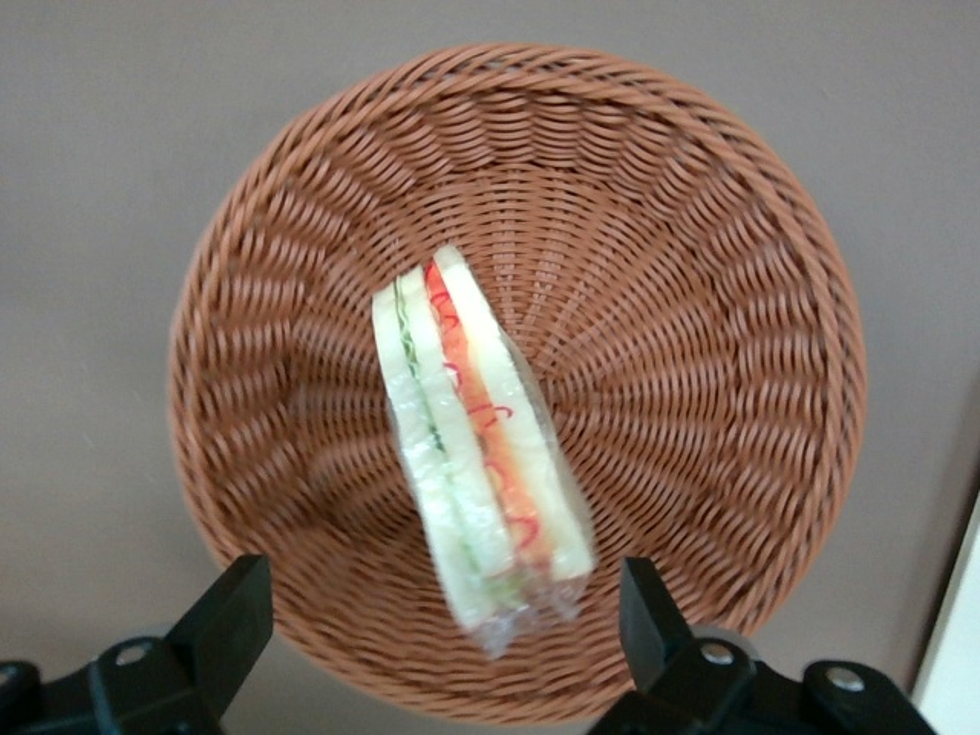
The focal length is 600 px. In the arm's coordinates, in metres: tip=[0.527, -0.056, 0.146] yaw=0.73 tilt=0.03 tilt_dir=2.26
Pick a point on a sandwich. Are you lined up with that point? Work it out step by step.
Sandwich: pixel (473, 461)
Spot straight below the gripper: (455, 528)
Offset right in the picture ≈ 0.006 m
Offset up in the picture ≈ 0.020 m
Picture right, in the arm's axes = (cos(yaw), sin(yaw)) = (cos(0.73), sin(0.73)) = (0.745, 0.667)
Picture up, in the arm's axes = (-sin(yaw), cos(yaw)) = (-0.667, 0.745)
Move = offset right × picture right + offset up × picture up = 0.006 × (0.745, 0.667) + 0.020 × (-0.667, 0.745) = (-0.009, 0.019) m
New position = tip + move = (0.527, -0.056) + (-0.009, 0.019) = (0.518, -0.037) m
Distance to move = √((-0.009)² + 0.019²) = 0.021 m
Lined up (within 0.02 m)? 0.021 ≥ 0.02, so no
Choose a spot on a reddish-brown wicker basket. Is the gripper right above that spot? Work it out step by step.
Reddish-brown wicker basket: pixel (691, 307)
Spot straight below the gripper: (455, 528)
Offset right in the picture ≈ 0.108 m
Offset up in the picture ≈ 0.065 m
Picture right, in the arm's axes = (cos(yaw), sin(yaw)) = (cos(0.73), sin(0.73)) = (0.745, 0.667)
Picture up, in the arm's axes = (-sin(yaw), cos(yaw)) = (-0.667, 0.745)
Move = offset right × picture right + offset up × picture up = 0.108 × (0.745, 0.667) + 0.065 × (-0.667, 0.745) = (0.037, 0.120) m
New position = tip + move = (0.527, -0.056) + (0.037, 0.120) = (0.564, 0.064) m
Distance to move = √(0.037² + 0.120²) = 0.126 m
Lined up (within 0.02 m)? 0.126 ≥ 0.02, so no
